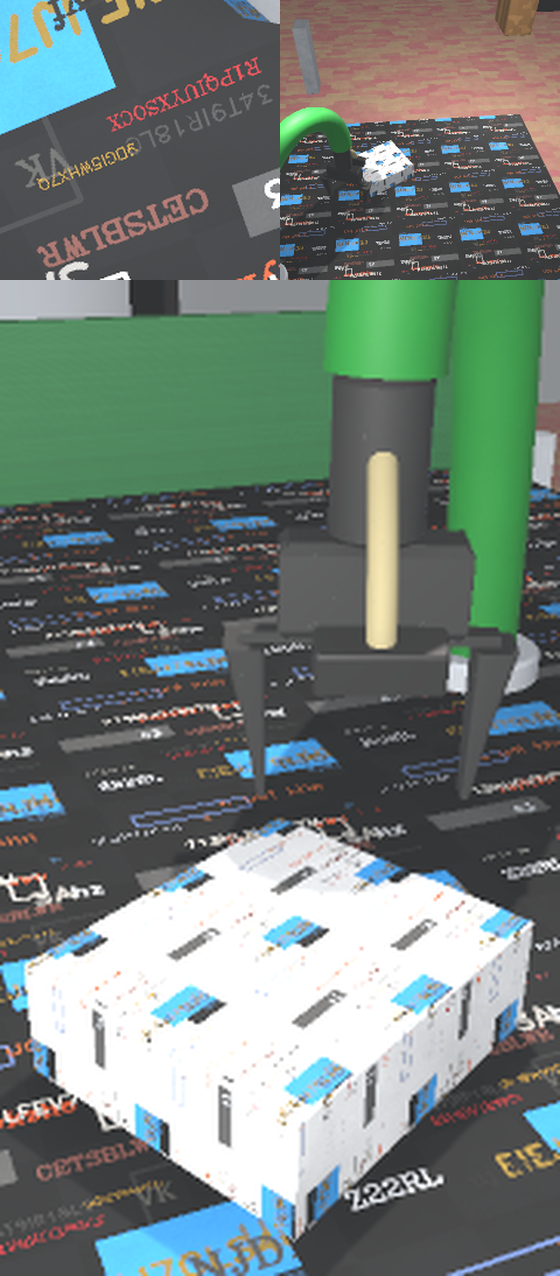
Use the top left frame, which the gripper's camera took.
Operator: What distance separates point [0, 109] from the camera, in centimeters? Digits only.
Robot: 12.4
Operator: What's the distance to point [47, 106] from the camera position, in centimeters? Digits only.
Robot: 12.5
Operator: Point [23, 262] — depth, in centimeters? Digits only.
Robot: 13.8
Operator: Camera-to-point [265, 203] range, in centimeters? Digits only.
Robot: 14.2
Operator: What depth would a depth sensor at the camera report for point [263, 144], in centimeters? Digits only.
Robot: 13.7
